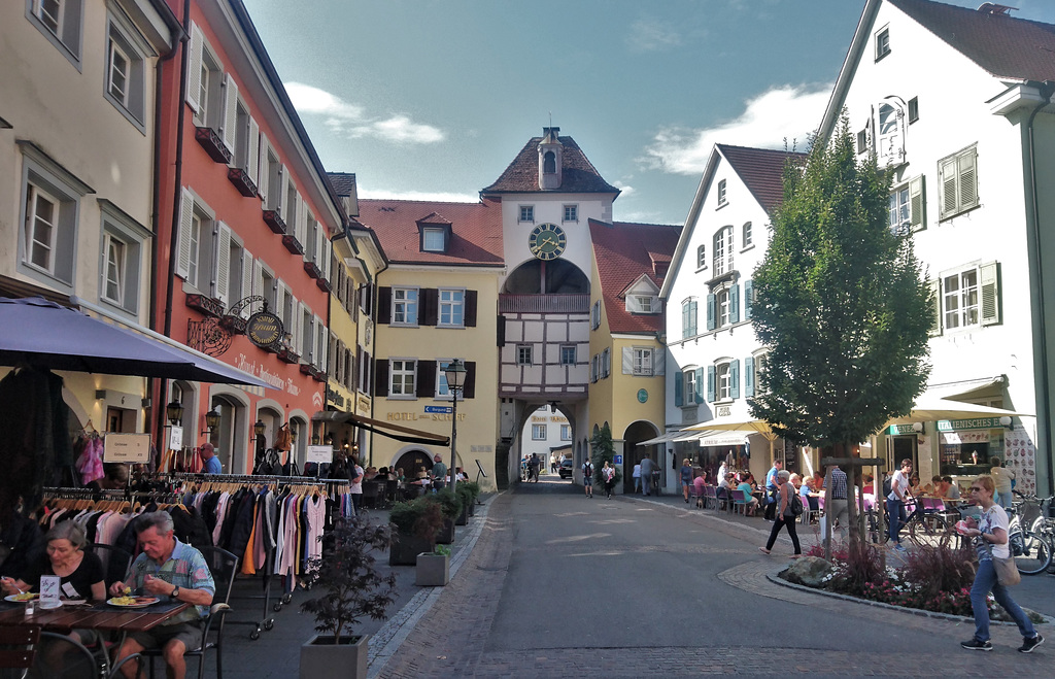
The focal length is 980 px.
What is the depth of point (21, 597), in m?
5.83
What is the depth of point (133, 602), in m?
5.91
